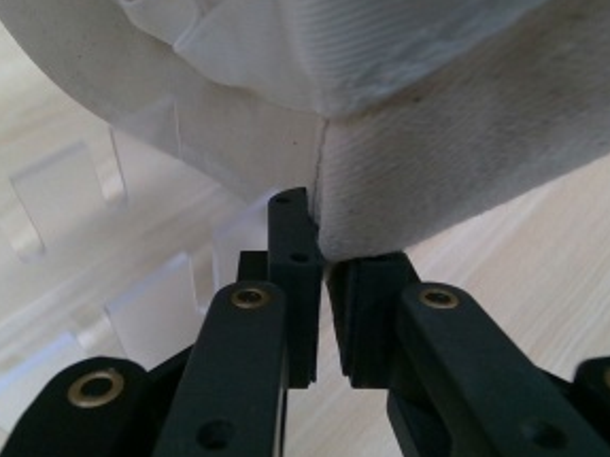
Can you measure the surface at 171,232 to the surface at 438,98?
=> 17cm.
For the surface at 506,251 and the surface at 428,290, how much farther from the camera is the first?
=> 15cm.
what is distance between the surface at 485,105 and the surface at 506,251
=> 17cm.
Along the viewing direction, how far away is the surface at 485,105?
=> 7cm.
